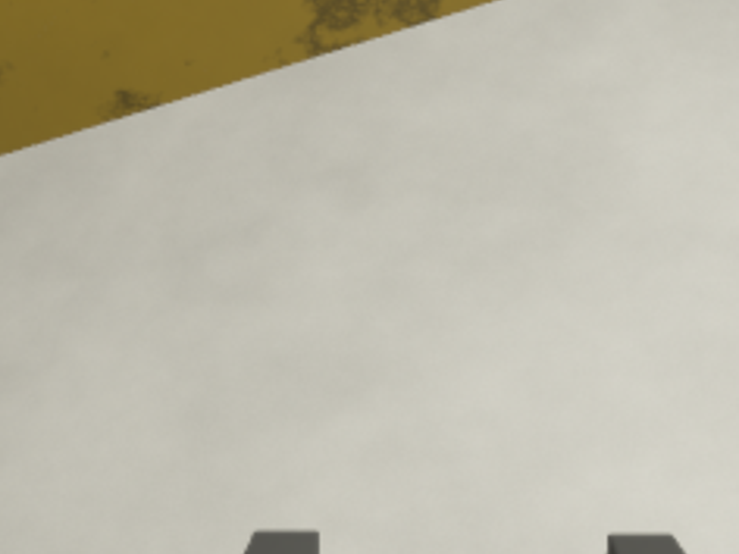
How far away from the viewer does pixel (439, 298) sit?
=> Roughly 38.4 cm.
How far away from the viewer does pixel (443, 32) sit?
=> Roughly 47.0 cm.
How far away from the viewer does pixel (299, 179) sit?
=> Roughly 43.4 cm.
